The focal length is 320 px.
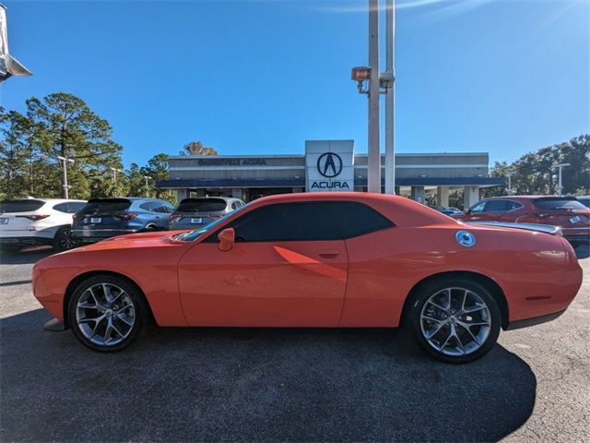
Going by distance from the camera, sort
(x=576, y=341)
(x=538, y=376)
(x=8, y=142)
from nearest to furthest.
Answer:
(x=538, y=376) → (x=576, y=341) → (x=8, y=142)

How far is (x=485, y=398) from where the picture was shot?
7.62 ft

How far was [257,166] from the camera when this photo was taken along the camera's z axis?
24.7 metres

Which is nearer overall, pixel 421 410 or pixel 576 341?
pixel 421 410

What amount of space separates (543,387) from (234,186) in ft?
74.5

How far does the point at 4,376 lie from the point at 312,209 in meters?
2.96

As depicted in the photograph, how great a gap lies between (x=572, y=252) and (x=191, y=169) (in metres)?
24.8

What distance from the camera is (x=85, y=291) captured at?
298 cm

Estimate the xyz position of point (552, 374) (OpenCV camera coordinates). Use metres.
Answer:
(2.14, 1.27, 2.64)

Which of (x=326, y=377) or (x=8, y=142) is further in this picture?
(x=8, y=142)

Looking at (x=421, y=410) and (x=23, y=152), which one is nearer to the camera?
(x=421, y=410)

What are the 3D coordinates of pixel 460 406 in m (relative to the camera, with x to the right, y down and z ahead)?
(1.16, 1.29, 2.22)

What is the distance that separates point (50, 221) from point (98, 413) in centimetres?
844

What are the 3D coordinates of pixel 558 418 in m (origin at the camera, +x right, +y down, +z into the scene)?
(1.75, 1.31, 2.12)

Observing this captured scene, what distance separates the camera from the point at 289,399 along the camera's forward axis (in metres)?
2.32

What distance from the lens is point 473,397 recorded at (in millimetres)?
2328

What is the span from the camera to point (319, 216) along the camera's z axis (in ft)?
9.81

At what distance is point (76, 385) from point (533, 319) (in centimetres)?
388

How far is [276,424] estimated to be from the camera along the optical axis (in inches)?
81.6

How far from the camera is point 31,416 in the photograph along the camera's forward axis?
215 centimetres

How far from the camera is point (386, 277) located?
277cm

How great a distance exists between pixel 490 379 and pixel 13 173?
40385mm

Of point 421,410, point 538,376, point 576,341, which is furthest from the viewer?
point 576,341
